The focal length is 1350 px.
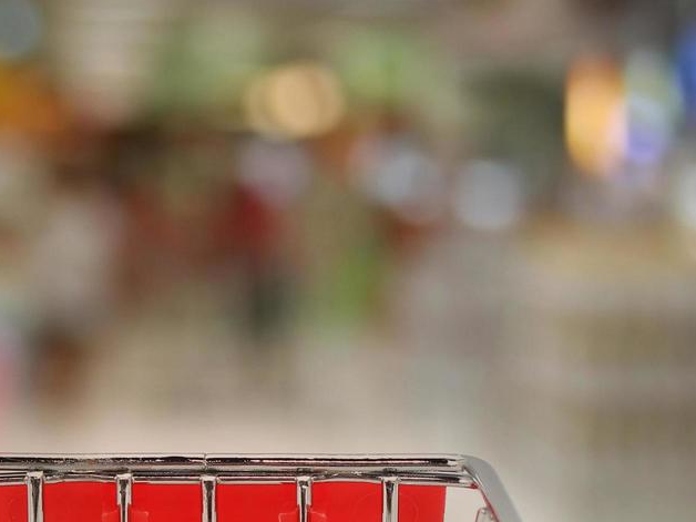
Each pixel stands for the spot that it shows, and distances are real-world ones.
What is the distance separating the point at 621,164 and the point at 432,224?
1593mm

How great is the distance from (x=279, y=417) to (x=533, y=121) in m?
8.64

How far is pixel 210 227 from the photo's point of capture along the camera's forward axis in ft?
41.7

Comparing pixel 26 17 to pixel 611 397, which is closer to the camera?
pixel 611 397

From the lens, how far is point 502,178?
11954 mm

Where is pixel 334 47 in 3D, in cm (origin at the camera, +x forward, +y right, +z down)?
(1383, -15, -218)

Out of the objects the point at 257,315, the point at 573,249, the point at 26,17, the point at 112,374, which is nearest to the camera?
the point at 112,374

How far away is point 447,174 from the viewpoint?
1234 centimetres

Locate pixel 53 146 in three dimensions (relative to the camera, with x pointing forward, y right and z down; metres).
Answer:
(10.21, -2.26, -0.88)

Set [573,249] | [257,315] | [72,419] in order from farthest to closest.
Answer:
1. [257,315]
2. [573,249]
3. [72,419]

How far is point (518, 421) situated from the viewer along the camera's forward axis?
6.43 meters

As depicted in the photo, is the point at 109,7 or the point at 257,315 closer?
the point at 257,315

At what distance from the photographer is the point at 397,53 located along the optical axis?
45.2 feet

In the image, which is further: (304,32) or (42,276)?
(304,32)

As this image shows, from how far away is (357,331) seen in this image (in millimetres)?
10496

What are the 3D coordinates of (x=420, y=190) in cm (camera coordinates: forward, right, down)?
(1298, 68, -67)

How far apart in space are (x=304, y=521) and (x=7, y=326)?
6.58 meters

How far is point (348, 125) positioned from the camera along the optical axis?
14.0 m

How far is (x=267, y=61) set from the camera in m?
13.4

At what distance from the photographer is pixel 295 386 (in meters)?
5.58

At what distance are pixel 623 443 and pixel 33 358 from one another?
123 inches

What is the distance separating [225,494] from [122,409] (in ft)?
3.77

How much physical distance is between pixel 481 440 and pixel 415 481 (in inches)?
24.9
